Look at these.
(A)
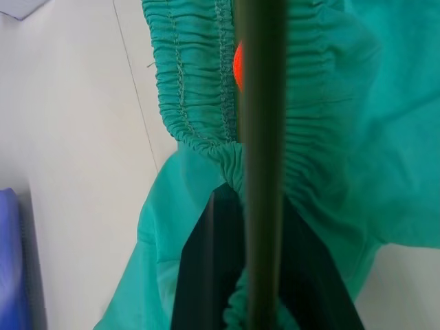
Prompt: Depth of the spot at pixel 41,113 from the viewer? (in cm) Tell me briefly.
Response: The camera is 31.7 cm from the spot at pixel 41,113.

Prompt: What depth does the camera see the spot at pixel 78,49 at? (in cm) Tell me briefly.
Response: Looks like 27.2 cm.

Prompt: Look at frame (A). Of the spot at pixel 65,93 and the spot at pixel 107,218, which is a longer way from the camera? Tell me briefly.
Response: My answer is the spot at pixel 65,93.

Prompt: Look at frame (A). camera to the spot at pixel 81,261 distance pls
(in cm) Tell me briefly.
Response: Somewhere near 26.2 cm.

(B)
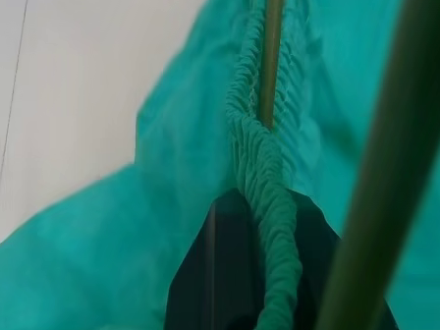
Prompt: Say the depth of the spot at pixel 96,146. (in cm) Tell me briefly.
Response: I'd estimate 21.3 cm.

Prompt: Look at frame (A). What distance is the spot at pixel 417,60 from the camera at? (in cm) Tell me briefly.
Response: Roughly 11.7 cm from the viewpoint.

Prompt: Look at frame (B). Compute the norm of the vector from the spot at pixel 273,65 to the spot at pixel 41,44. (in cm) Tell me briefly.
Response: ~21.0 cm

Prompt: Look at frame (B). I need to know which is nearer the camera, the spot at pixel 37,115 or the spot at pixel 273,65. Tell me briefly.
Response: Should be the spot at pixel 273,65.

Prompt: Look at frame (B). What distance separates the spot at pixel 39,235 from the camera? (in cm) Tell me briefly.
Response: Close to 18.5 cm.

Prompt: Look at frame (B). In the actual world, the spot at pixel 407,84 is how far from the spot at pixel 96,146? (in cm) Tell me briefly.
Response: It comes to 19.2 cm.

